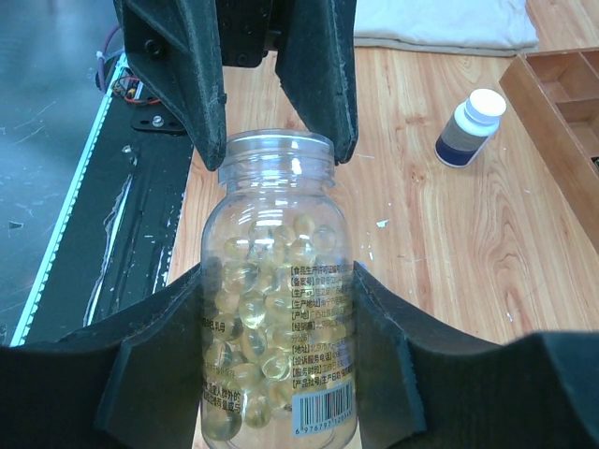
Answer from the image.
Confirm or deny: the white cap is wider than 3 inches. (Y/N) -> N.
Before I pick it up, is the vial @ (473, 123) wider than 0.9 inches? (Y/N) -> Y.
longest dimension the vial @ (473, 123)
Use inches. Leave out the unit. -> 3.7
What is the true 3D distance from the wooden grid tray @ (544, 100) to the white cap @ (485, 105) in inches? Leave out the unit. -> 5.2
